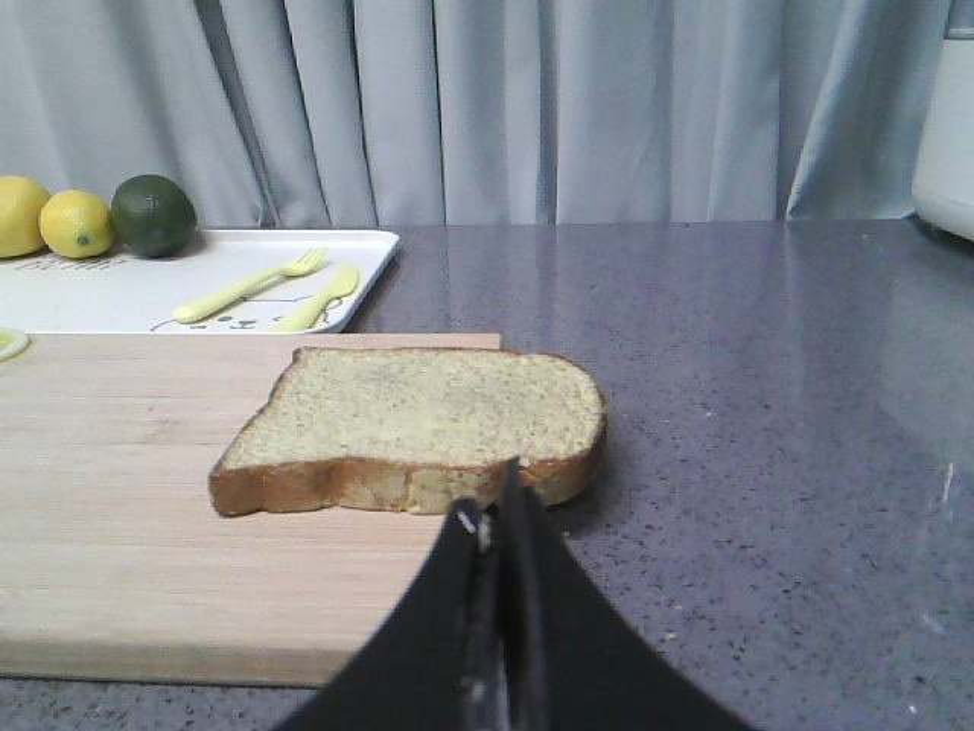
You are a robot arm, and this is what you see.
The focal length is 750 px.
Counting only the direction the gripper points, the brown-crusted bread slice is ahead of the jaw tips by 16 cm.
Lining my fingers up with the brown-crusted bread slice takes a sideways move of 3 cm left.
